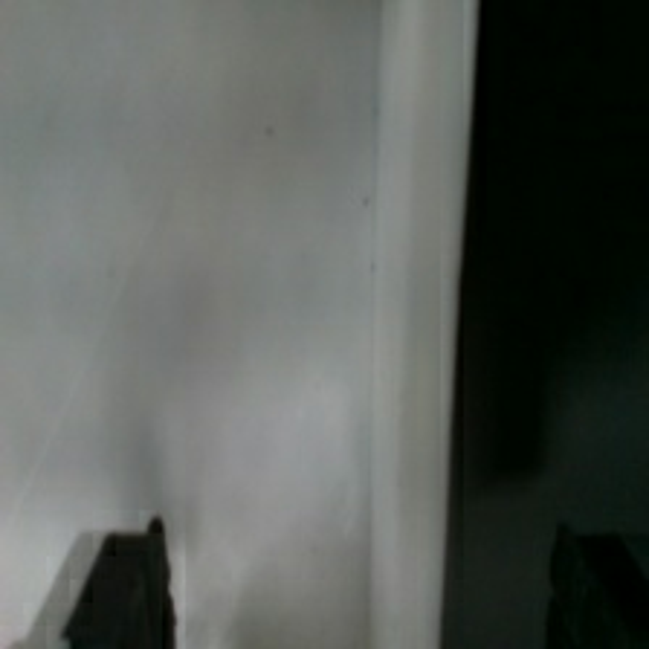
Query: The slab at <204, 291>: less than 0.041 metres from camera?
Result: Nope
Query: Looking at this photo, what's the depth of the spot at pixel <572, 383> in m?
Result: 0.090
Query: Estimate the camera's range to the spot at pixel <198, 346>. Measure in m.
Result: 0.085
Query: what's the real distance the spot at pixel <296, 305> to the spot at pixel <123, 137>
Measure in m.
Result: 0.033
